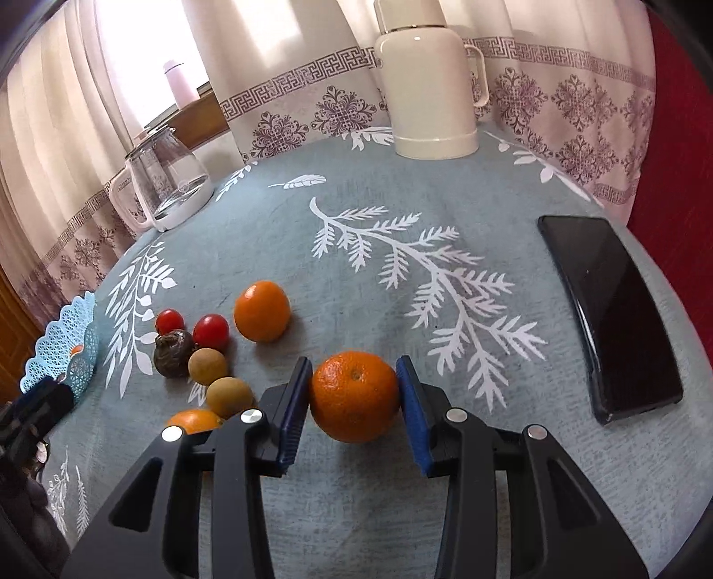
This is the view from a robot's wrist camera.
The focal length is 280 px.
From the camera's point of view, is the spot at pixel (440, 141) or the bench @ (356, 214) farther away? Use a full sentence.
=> From the camera's viewpoint, the farther of the bench @ (356, 214) and the spot at pixel (440, 141) is the spot at pixel (440, 141).
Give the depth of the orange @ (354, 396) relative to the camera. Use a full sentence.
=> The orange @ (354, 396) has a depth from the camera of 9.8 centimetres.
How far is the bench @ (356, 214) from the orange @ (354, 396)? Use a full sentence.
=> From the bench @ (356, 214) to the orange @ (354, 396) it is 19.4 centimetres.
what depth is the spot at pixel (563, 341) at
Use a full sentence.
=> The range from the camera to the spot at pixel (563, 341) is 12.0 centimetres.
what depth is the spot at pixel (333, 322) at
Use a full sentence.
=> From where the picture was taken, the spot at pixel (333, 322) is about 17.4 centimetres away.
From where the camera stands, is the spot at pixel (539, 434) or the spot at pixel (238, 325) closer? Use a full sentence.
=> Of the spot at pixel (539, 434) and the spot at pixel (238, 325), nearest the camera position is the spot at pixel (539, 434).
